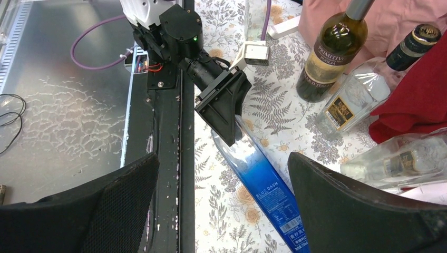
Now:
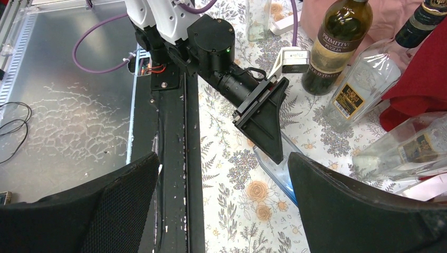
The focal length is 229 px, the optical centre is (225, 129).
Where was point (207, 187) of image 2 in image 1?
[200, 189]
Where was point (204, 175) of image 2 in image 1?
[196, 176]
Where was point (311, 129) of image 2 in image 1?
[302, 136]
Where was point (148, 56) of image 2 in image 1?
[146, 54]
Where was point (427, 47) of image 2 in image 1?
[415, 72]
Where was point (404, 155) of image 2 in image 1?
[389, 167]
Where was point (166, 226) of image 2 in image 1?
[158, 224]
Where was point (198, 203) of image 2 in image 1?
[190, 203]
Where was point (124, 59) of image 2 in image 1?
[121, 56]
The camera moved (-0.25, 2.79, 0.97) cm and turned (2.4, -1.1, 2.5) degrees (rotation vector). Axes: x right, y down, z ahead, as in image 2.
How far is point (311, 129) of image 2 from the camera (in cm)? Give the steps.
In image 1: (302, 136)
Lens distortion: small
Corrected for the turn = (302, 136) rotated by (-2.4, 1.1, -2.5) degrees = (308, 142)
Disparity in y = 142 − 129 = 13 px
Pixels from centre = 142 − 129 = 13 px
Depth = (focal length × move down − pixels from centre × move ahead) / disparity = (229 × 2.79 − 13 × 0.97) / 13 = (638.91 − 12.61) / 13 = 626.3 / 13 = 48.2 cm
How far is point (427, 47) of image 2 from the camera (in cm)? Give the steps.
In image 1: (415, 72)
Lens distortion: small
Corrected for the turn = (415, 72) rotated by (-2.4, 1.1, -2.5) degrees = (418, 73)
Disparity in y = 73 − 47 = 26 px
Pixels from centre = 73 − 129 = -56 px
Depth = (focal length × move down − pixels from centre × move ahead) / disparity = (229 × 2.79 − (-56) × 0.97) / 26 = (638.91 − (-54.32)) / 26 = 693.23 / 26 = 26.7 cm
